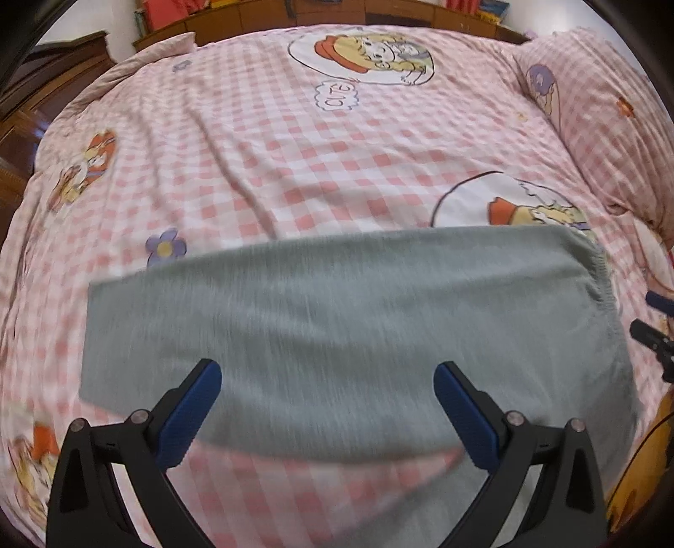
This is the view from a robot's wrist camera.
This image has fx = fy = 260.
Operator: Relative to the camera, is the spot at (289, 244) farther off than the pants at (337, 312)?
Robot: Yes.
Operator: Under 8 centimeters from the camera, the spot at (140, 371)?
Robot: No.
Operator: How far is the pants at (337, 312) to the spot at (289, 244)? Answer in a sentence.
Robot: The direct distance between the pants at (337, 312) and the spot at (289, 244) works out to 8.0 centimeters.
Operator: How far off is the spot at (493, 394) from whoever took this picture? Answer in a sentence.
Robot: The estimated depth of the spot at (493, 394) from the camera is 15.6 centimeters.
